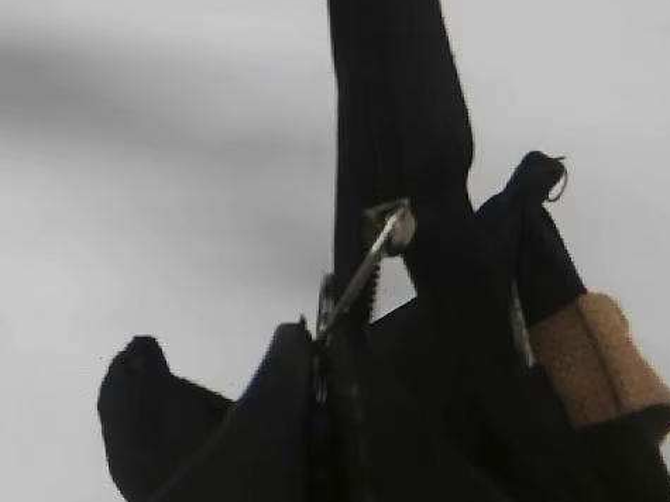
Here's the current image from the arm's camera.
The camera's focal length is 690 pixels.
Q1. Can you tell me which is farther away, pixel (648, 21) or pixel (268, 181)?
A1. Pixel (648, 21).

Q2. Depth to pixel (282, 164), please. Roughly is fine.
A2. 37 cm.

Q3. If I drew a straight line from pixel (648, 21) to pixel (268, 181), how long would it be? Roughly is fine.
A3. 27 cm.

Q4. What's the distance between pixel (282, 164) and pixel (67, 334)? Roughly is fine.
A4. 14 cm.

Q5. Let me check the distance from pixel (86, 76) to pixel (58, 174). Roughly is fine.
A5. 6 cm.

